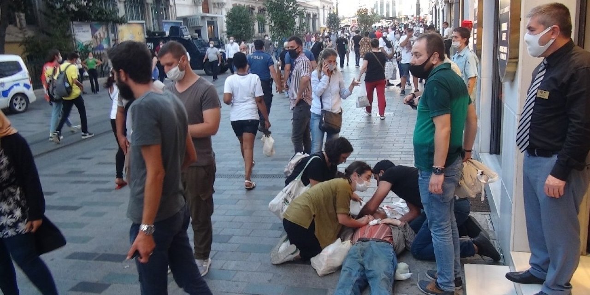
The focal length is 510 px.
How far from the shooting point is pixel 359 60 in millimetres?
24547

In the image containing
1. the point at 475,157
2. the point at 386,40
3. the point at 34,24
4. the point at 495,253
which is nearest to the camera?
the point at 495,253

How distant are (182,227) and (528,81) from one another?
7.71 feet

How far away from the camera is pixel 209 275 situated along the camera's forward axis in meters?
3.98

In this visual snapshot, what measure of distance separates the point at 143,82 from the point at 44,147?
788 centimetres

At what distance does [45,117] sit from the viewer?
13.3 metres

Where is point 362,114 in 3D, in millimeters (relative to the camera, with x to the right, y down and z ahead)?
(1456, -716, 10820)

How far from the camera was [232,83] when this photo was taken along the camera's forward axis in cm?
594

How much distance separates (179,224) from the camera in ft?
8.87

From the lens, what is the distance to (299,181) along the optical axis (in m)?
4.54

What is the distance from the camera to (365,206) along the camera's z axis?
14.4 ft

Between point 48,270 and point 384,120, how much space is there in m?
7.56

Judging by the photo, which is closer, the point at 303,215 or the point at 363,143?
the point at 303,215

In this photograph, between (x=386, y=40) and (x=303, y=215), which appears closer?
(x=303, y=215)

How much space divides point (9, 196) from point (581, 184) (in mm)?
3273

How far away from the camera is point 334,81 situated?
604 cm

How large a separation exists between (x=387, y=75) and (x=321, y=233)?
9.67 m

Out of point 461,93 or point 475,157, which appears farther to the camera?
point 475,157

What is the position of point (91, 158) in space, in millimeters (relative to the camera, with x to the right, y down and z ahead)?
(-3405, 189, 8453)

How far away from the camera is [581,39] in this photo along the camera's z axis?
3.25m

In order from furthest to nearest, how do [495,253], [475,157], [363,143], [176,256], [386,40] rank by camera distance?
[386,40]
[363,143]
[475,157]
[495,253]
[176,256]

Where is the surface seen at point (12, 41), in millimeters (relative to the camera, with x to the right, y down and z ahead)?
(-11554, -4322, 20641)

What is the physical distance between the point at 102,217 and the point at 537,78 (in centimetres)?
449
